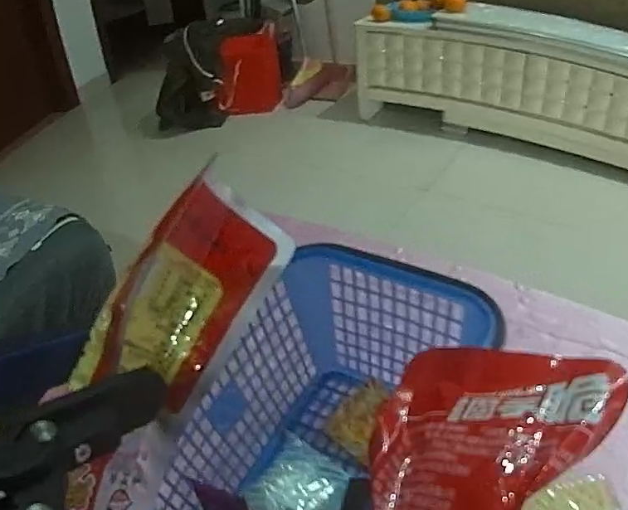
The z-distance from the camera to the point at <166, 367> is 17 cm.
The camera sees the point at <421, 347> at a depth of 38 cm.
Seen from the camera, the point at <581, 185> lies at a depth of 137 cm.
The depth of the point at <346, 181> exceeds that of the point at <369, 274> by 115 cm.
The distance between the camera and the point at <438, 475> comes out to 10 cm.
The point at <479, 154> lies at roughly 155 cm from the camera.
